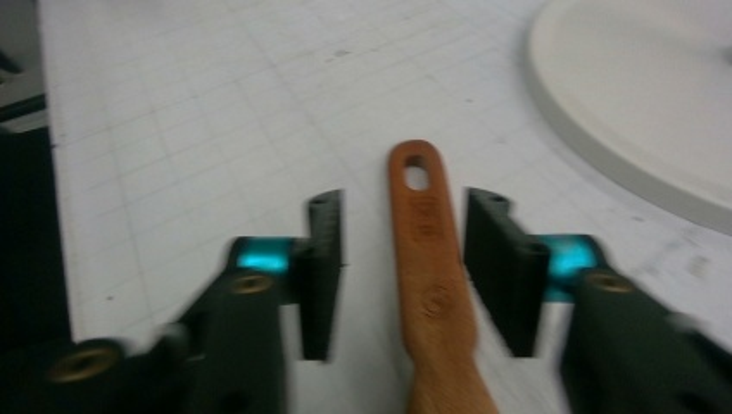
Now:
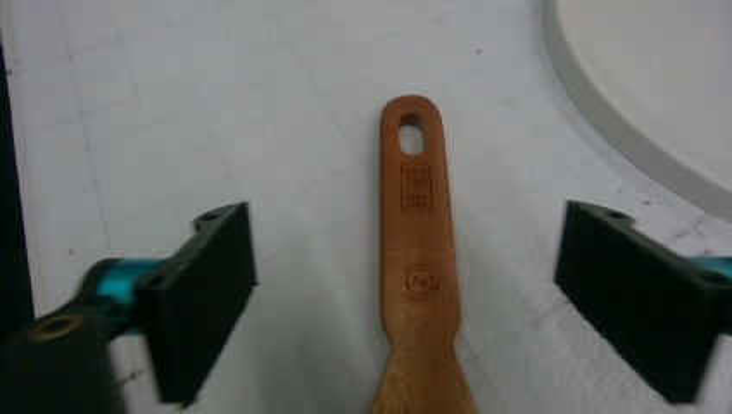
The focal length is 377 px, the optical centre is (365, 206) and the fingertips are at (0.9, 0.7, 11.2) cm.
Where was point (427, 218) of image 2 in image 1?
[437, 244]
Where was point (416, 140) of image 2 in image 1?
[421, 178]
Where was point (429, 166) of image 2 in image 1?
[434, 199]
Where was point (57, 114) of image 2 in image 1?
[98, 178]
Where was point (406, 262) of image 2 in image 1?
[422, 284]
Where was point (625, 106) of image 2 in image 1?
[604, 135]
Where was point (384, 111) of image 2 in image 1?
[390, 155]
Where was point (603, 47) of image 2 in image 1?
[577, 88]
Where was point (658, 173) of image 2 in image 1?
[644, 192]
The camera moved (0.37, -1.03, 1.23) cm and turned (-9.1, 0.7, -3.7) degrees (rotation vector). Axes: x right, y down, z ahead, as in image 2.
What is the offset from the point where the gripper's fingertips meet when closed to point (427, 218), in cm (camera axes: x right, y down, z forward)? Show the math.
Same point in image 1: (437, 244)
Lens distortion: small
With the camera's turn undone = (437, 244) rotated by (9.1, -0.7, 3.7) degrees = (431, 188)
Shift in y = 188 − 218 = -30 px
Pixels from centre = 188 − 206 = -18 px
Depth = (focal length × move down − pixels from centre × move ahead) ÷ shift = (377 × (-1.03) − (-18) × 1.23) ÷ (-30) = (-388.31 − (-22.14)) ÷ (-30) = -366.17 ÷ (-30) = 12.2 cm
Right of the camera = (x − centre x) × depth ÷ focal length = (427 − 365) × 12.2 ÷ 377 = 2.0 cm
Down from the camera = (y − centre y) × depth ÷ focal length = (218 − 206) × 12.2 ÷ 377 = 0.4 cm
Offset = (right, down, depth) − fingertips = (2.0, 0.4, 12.2) − (0.9, 0.7, 11.2) = (1.1, -0.3, 1.0) cm
Would closing now pinch that exact spot? maybe
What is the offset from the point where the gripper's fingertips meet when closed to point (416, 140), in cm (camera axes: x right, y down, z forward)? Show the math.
Same point in image 1: (421, 178)
Lens distortion: small
With the camera's turn undone = (421, 178) rotated by (9.1, -0.7, 3.7) degrees = (421, 120)
Shift in y = 120 − 140 = -20 px
Pixels from centre = 120 − 206 = -86 px
Depth = (focal length × move down − pixels from centre × move ahead) ÷ shift = (377 × (-1.03) − (-86) × 1.23) ÷ (-20) = (-388.31 − (-105.78)) ÷ (-20) = -282.53 ÷ (-20) = 14.1 cm
Right of the camera = (x − centre x) × depth ÷ focal length = (416 − 365) × 14.1 ÷ 377 = 1.9 cm
Down from the camera = (y − centre y) × depth ÷ focal length = (140 − 206) × 14.1 ÷ 377 = -2.5 cm
Offset = (right, down, depth) − fingertips = (1.9, -2.5, 14.1) − (0.9, 0.7, 11.2) = (1.0, -3.2, 2.9) cm
Would closing now pinch that exact spot? no
